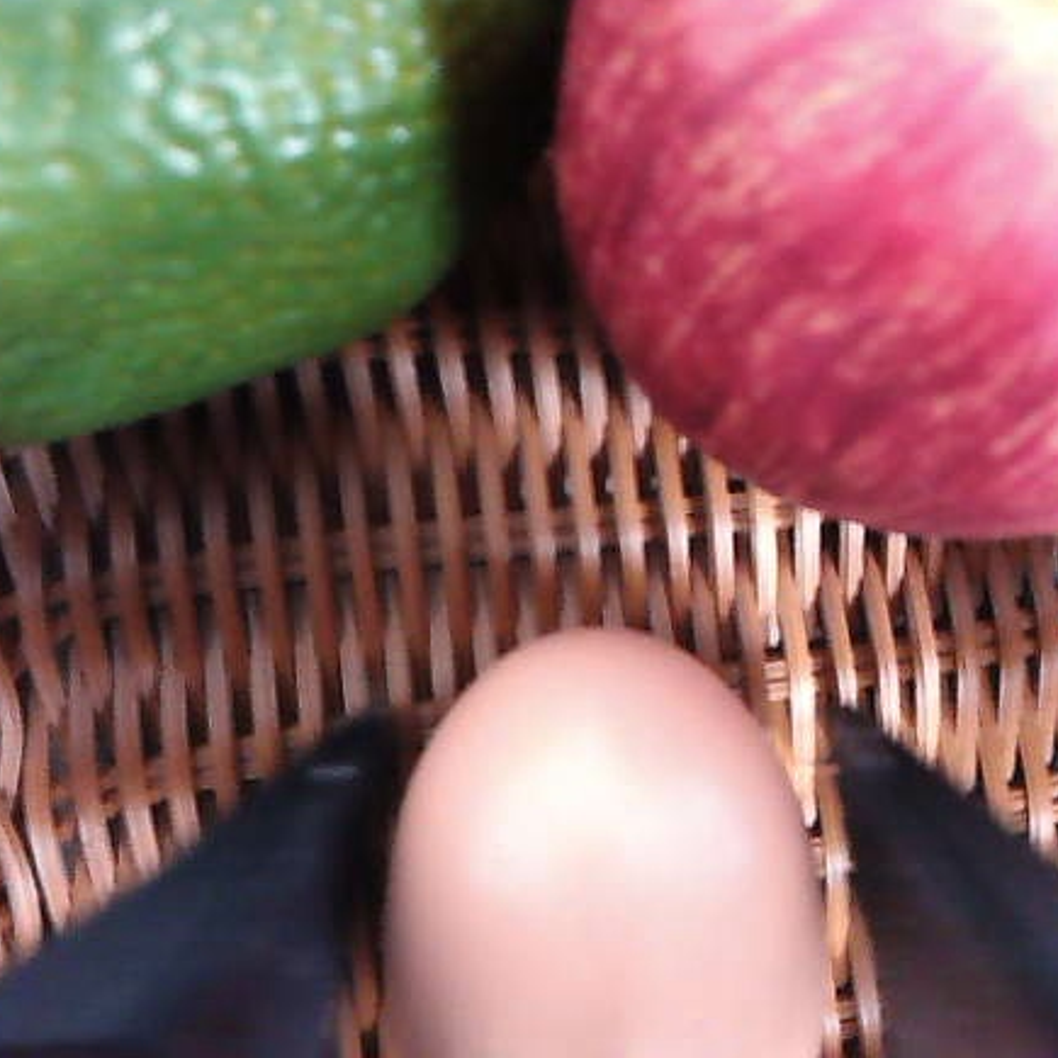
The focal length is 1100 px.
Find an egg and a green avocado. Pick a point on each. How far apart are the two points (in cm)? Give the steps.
Egg: pixel (604, 881), depth ~ 9.5 cm
Green avocado: pixel (152, 144), depth ~ 7.7 cm
Gap across the image ~ 6.5 cm
Depth gap = 9.5 - 7.7 = 1.8 cm
Straight-line distance = sqrt(gap across the image**2 + depth gap**2) = sqrt(6.5**2 + 1.8**2) = 6.7 cm
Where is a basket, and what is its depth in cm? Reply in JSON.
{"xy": [86, 633], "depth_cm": 12.6}
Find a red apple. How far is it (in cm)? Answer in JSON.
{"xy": [966, 249], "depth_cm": 6.2}
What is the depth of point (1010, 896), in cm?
8.4
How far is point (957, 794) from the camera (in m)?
0.10
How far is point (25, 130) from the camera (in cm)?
7.4
